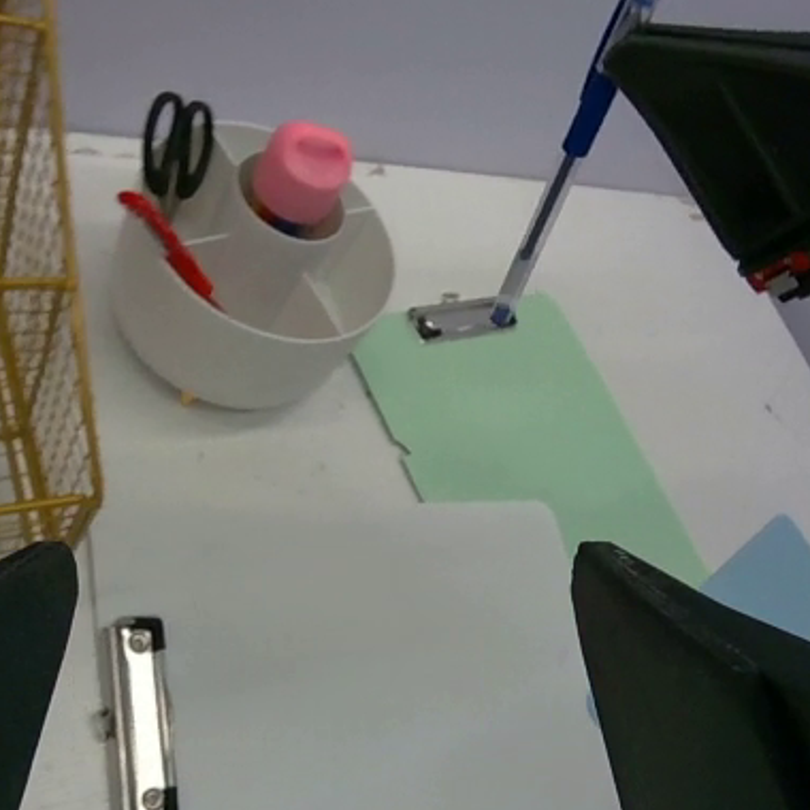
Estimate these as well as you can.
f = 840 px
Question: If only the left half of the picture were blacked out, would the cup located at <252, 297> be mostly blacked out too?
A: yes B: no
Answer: A

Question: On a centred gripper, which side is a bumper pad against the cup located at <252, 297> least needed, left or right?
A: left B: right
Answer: B

